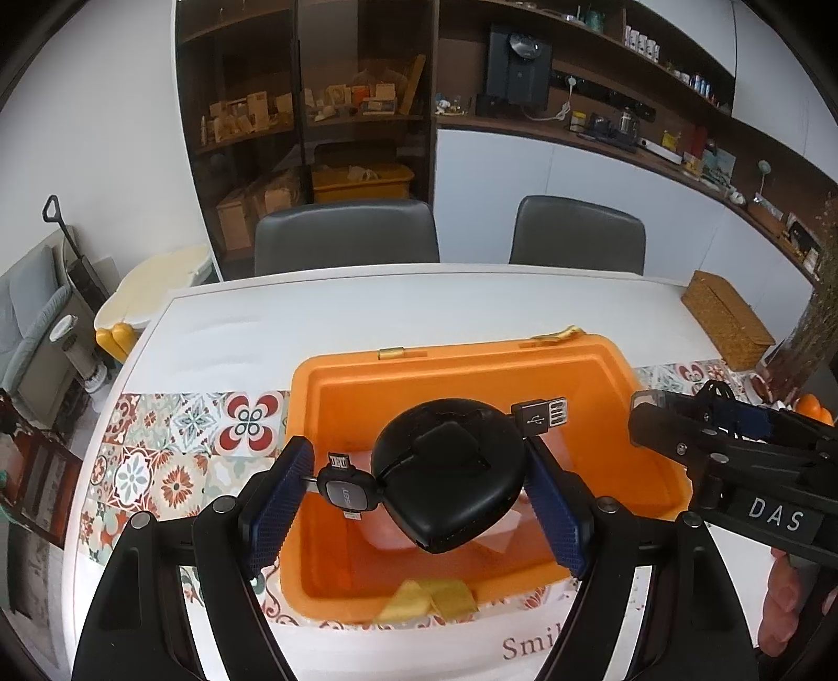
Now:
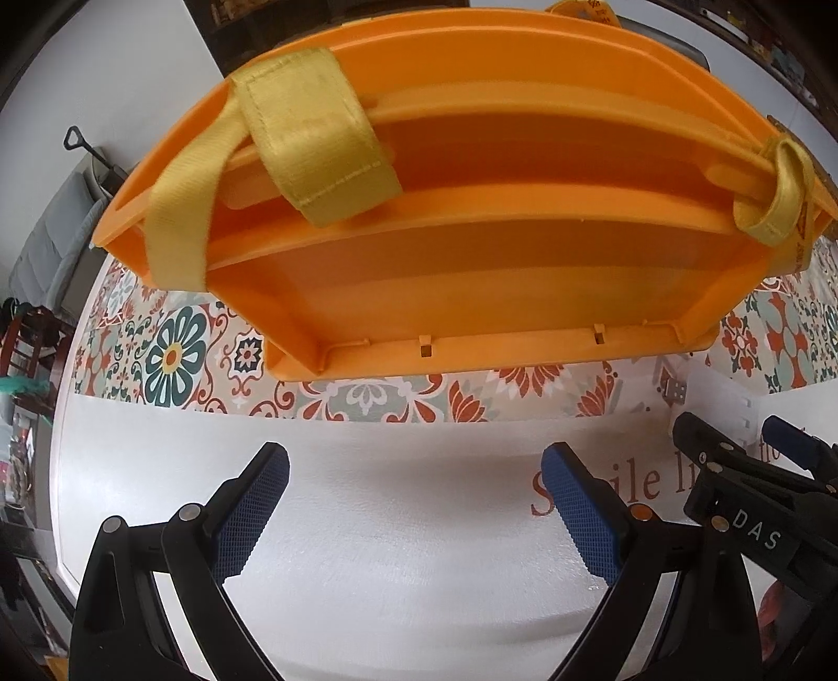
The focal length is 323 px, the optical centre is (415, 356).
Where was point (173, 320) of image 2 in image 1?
hidden
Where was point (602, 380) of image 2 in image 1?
[539, 589]
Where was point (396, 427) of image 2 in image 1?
[423, 630]
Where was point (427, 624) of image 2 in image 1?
out of view
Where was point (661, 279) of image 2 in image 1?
hidden
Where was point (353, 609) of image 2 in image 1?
out of view
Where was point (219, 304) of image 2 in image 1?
hidden
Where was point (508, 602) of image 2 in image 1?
out of view
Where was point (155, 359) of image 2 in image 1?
hidden
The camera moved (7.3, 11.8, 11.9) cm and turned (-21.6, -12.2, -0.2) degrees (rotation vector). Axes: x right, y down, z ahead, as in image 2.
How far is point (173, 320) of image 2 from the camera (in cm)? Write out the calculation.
In image 1: hidden, so can't triangulate
Estimated depth ≈ 23.5 cm
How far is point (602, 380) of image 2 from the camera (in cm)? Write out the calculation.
In image 1: (539, 589)
Lens distortion: too large to triangulate
Estimated depth ≈ 16.1 cm
